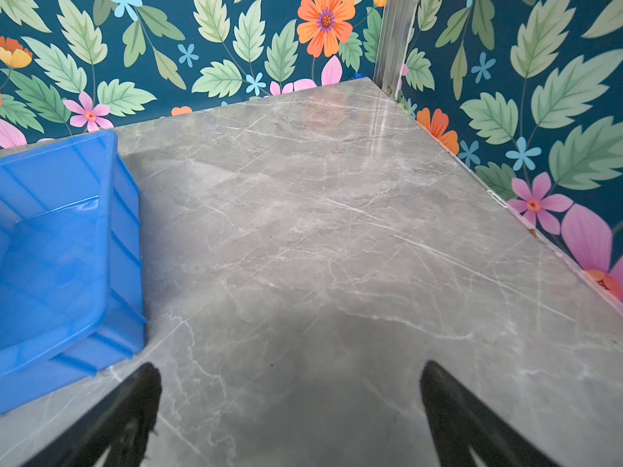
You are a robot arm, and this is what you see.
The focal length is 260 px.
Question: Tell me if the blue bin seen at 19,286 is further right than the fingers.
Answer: no

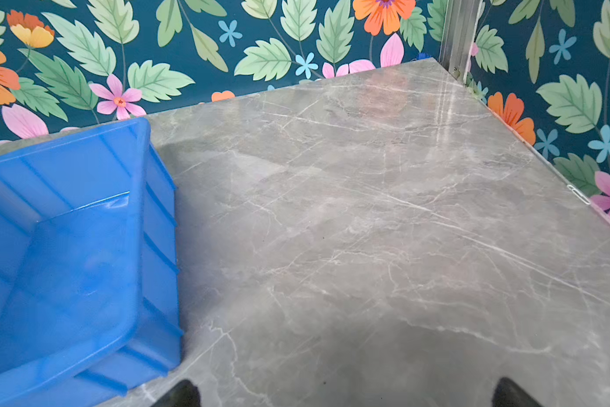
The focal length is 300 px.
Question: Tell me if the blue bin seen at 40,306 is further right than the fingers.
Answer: no

